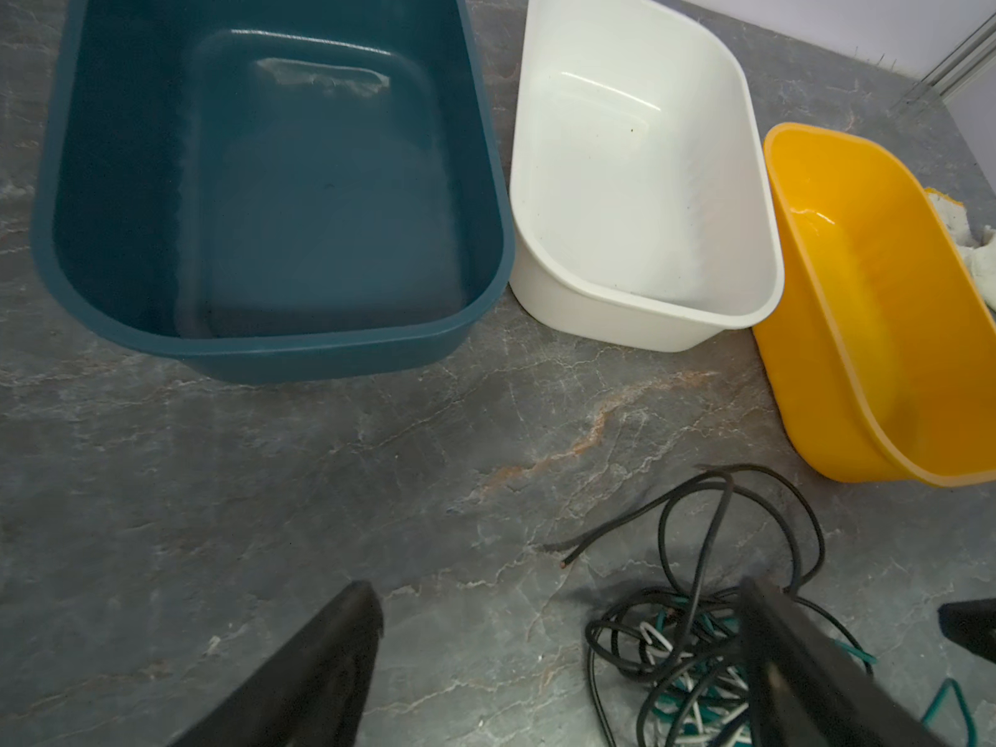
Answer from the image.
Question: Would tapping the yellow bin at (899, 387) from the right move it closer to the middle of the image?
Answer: yes

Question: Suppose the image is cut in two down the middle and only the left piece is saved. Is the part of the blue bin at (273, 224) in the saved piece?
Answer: yes

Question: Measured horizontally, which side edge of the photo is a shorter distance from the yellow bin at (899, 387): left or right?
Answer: right

